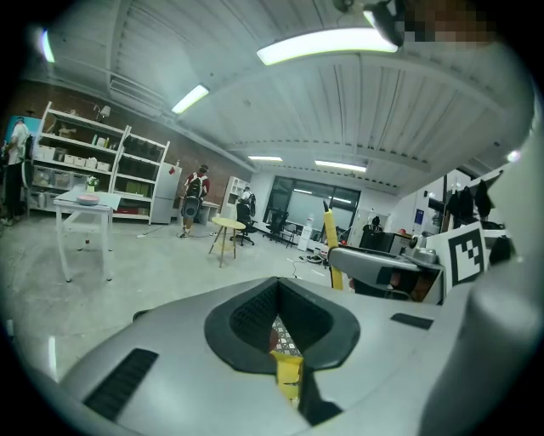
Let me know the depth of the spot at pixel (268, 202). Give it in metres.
5.236 m
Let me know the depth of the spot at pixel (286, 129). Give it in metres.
2.507 m
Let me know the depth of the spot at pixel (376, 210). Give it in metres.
3.557 m
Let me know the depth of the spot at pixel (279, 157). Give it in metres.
3.405 m
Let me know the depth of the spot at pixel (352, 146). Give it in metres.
2.313 m
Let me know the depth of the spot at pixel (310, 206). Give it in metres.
4.637 m
